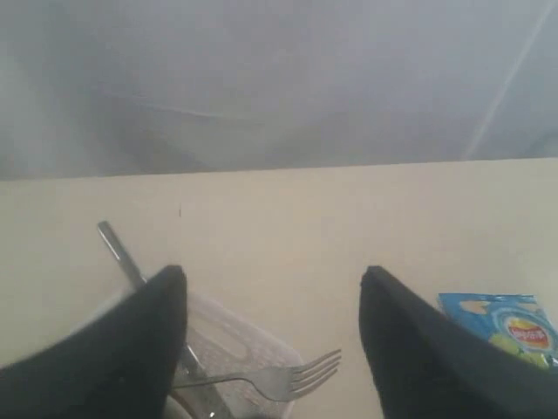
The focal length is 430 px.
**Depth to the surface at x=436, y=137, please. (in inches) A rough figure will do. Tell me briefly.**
The depth of the surface at x=436, y=137 is 41 in.

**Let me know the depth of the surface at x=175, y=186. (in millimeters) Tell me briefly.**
The distance between the lens and the surface at x=175, y=186 is 548 mm.

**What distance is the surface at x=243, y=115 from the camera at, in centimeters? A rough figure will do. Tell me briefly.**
In camera coordinates, the surface at x=243, y=115 has a depth of 86 cm.

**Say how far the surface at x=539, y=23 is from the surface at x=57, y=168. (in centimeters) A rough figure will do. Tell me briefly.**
distance from the surface at x=539, y=23 to the surface at x=57, y=168 is roughly 98 cm

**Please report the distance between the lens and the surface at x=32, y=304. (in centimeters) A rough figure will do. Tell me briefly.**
Looking through the camera, the surface at x=32, y=304 is about 40 cm away.

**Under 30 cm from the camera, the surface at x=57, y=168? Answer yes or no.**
No

